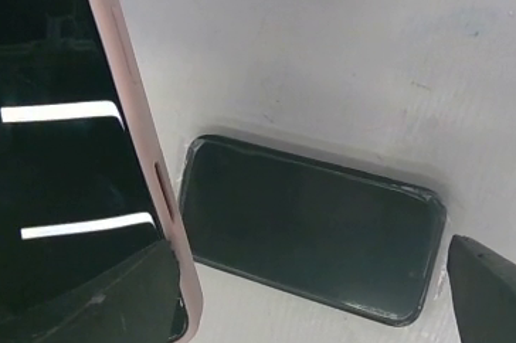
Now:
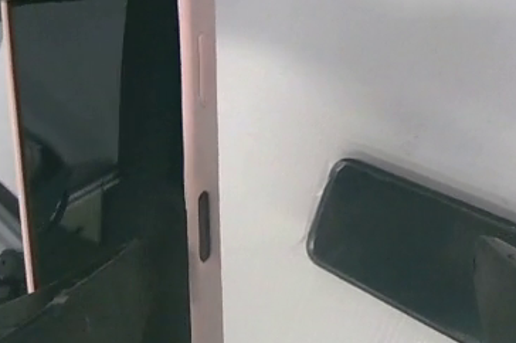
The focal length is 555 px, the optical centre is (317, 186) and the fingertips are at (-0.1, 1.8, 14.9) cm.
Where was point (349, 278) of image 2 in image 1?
[225, 266]
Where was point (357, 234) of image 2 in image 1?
[228, 217]
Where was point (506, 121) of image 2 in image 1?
[371, 72]
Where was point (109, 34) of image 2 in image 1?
out of view
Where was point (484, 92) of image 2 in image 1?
[344, 44]
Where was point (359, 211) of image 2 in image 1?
[226, 192]
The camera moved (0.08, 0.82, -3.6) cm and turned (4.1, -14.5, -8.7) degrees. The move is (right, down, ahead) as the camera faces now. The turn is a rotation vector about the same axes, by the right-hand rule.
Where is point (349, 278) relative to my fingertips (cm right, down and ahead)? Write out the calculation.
Same point in image 1: (225, 266)
Lens distortion: small
Corrected for the turn = (225, 266) rotated by (-4.1, 14.5, 8.7) degrees = (352, 302)
Parallax in y = 302 - 278 = 24 px
Pixels from centre = 302 - 186 = 116 px
Depth = (focal length * move down - pixels from centre * move ahead) / parallax = (555 * 0.82 - 116 * (-3.6)) / 24 = (455.1 - (-417.6)) / 24 = 872.7 / 24 = 36.4 cm
Right of the camera = (x - centre x) * depth / focal length = (349 - 317) * 36.4 / 555 = 2.1 cm
Down from the camera = (y - centre y) * depth / focal length = (278 - 186) * 36.4 / 555 = 6.0 cm
From the fingertips = (right, down, depth) - fingertips = (2.1, 6.0, 36.4) - (-0.1, 1.8, 14.9) = (2.2, 4.2, 21.5) cm
Between the fingers? no
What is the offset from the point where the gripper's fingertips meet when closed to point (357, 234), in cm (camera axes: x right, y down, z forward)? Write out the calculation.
Same point in image 1: (228, 217)
Lens distortion: small
Corrected for the turn = (228, 217) rotated by (-4.1, 14.5, 8.7) degrees = (362, 254)
Parallax in y = 254 - 234 = 20 px
Pixels from centre = 254 - 186 = 68 px
Depth = (focal length * move down - pixels from centre * move ahead) / parallax = (555 * 0.82 - 68 * (-3.6)) / 20 = (455.1 - (-244.8)) / 20 = 699.9 / 20 = 35.0 cm
Right of the camera = (x - centre x) * depth / focal length = (357 - 317) * 35.0 / 555 = 2.5 cm
Down from the camera = (y - centre y) * depth / focal length = (234 - 186) * 35.0 / 555 = 3.0 cm
From the fingertips = (right, down, depth) - fingertips = (2.5, 3.0, 35.0) - (-0.1, 1.8, 14.9) = (2.6, 1.2, 20.1) cm
Between the fingers? no
